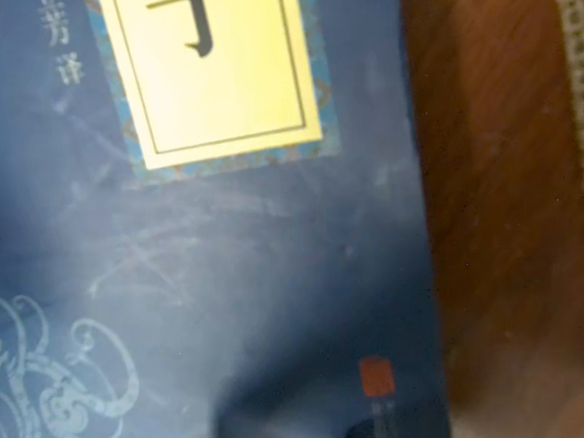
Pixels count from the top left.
what depth is pixel [540, 91] at
In cm, please. Just the number.
Answer: 7.8
what depth is pixel [82, 56] at
In cm, please. Just the number.
Answer: 8.3
what depth is pixel [55, 310] at
In cm, please. Just the number.
Answer: 9.9
